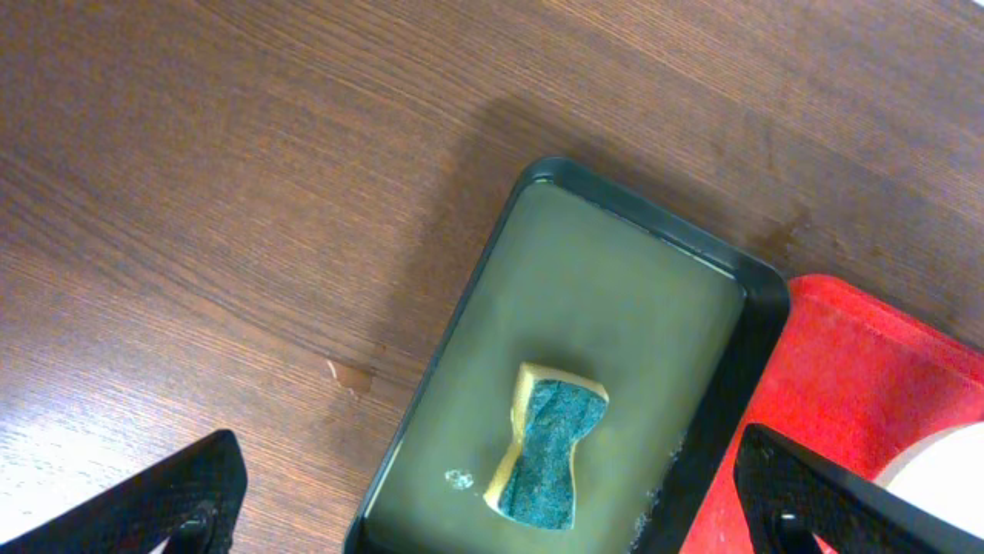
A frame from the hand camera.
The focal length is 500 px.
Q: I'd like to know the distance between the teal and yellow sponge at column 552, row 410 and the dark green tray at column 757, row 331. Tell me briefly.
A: The distance is about 14.2 cm.
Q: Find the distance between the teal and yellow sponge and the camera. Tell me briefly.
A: The depth is 30.1 cm.
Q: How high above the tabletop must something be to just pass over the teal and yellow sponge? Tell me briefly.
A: It reaches 2.9 cm.
